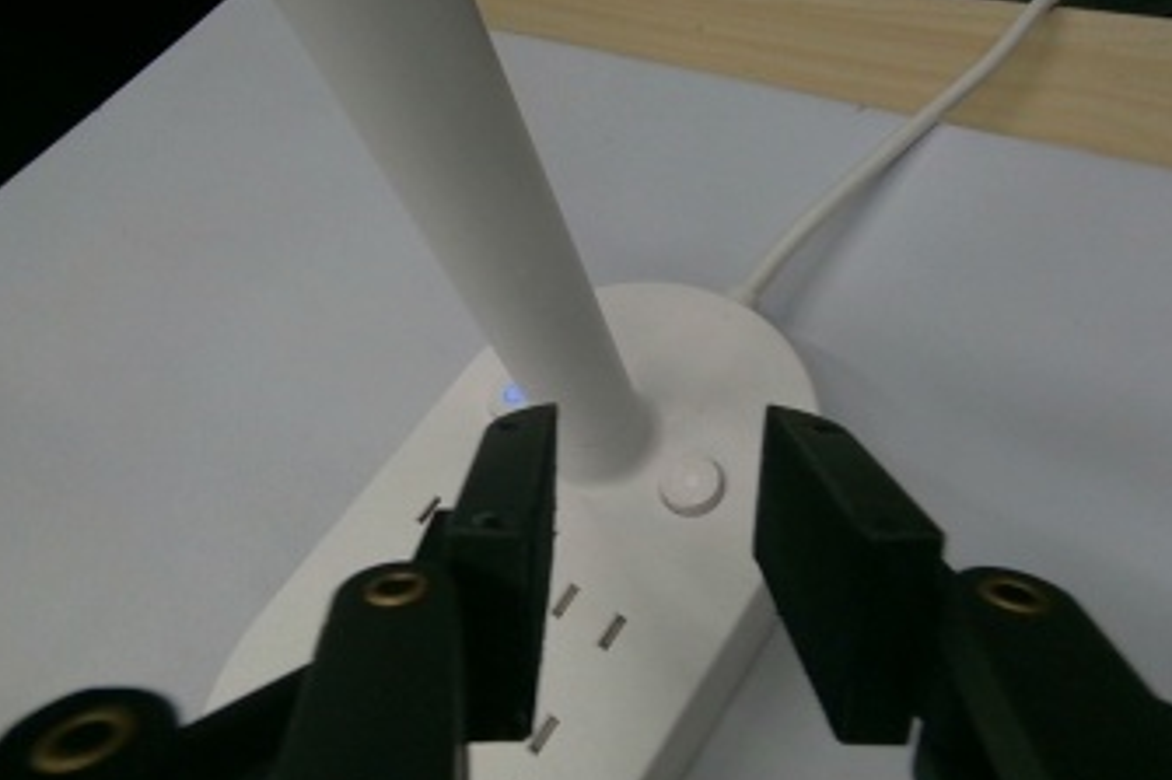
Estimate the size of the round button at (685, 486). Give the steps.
True span ≈ 1.4 cm
Edges: (659, 486), (722, 486)
Span in the image = 722 - 659 = 63 px
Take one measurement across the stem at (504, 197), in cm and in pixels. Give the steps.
True span ≈ 2.1 cm
Edges: (430, 244), (545, 172)
Span in the image = sqrt((545 - 430)^2 + (244 - 172)^2) = 136 px
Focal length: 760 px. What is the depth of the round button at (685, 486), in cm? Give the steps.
Distance = focal length * true span / span in the image = 760 * 1.4 / 63 = 16.9 cm
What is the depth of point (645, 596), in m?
0.161
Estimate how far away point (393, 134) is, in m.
0.100
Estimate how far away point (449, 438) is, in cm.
19.7
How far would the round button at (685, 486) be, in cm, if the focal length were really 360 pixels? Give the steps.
Distance = focal length * true span / span in the image = 360 * 1.4 / 63 = 8.0 cm
